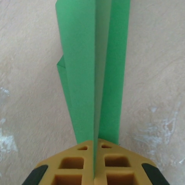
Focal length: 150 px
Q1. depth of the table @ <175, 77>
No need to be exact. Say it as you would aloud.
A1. Ten centimetres.

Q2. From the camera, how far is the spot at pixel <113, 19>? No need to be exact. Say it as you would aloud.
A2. Twelve centimetres.

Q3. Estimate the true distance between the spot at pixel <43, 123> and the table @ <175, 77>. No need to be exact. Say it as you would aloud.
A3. Ten centimetres.

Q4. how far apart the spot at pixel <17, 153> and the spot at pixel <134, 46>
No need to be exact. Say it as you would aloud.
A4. Twelve centimetres.

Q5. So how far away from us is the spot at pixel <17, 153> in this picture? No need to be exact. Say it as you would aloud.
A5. Eleven centimetres.

